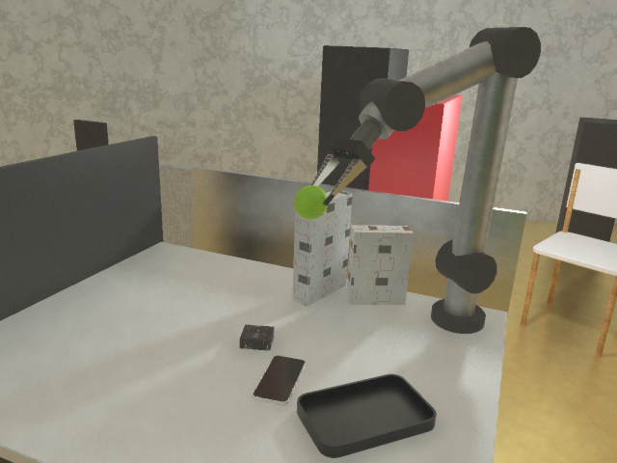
1. How far away from the viewer does the phone near (280, 380) sit?
about 4ft
2. How far into the scene is the box near (322, 251), counting from the camera?
about 5ft
3. I'm trying to tell which is farther from the camera, the point at (454, 78) or the point at (301, 231).
the point at (301, 231)
4. Give me the depth of the tray near (363, 415).
about 3ft
5. Between the point at (384, 135) and the point at (310, 301), what's closest to the camera?
the point at (384, 135)
6. What is the distance between the camera and the point at (519, 404)?
about 7ft
7. How much distance separates the camera from the point at (47, 426)?
about 3ft
8. Tell me the distance between the camera and the point at (380, 295).
about 5ft
